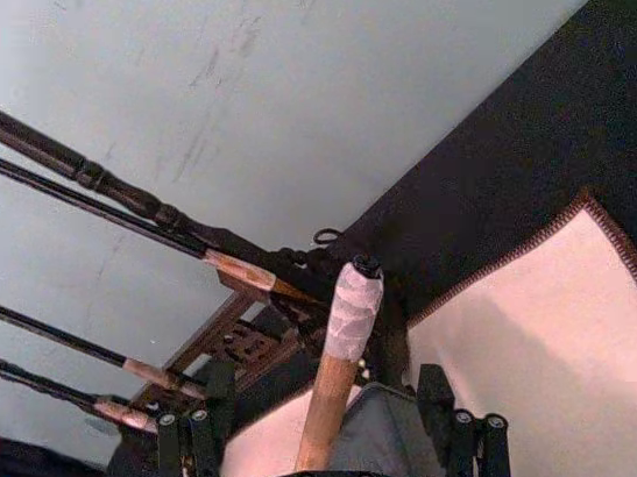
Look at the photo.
**Order pixel (68,125) and pixel (49,250) by distance to the camera: which is closest?**
pixel (68,125)

**Work out how far pixel (39,414) is from the camera's viewpoint. Measure in inches.**
31.5 in

**Which lies at the greater depth: pixel (299,232) or pixel (620,237)?**
pixel (299,232)

**From this vantage point, how far off is pixel (430,189)? Measure in inches.**
13.6 in

**So how far away from us is pixel (586,307) in this picture? Measure in inches.**
7.8 in

**Give the 3D distance separating pixel (39,414) and pixel (299,232). Measure in inches.**
26.5 in

**how far between pixel (586,307) and pixel (430,189)
Measure in inches.**
6.5 in

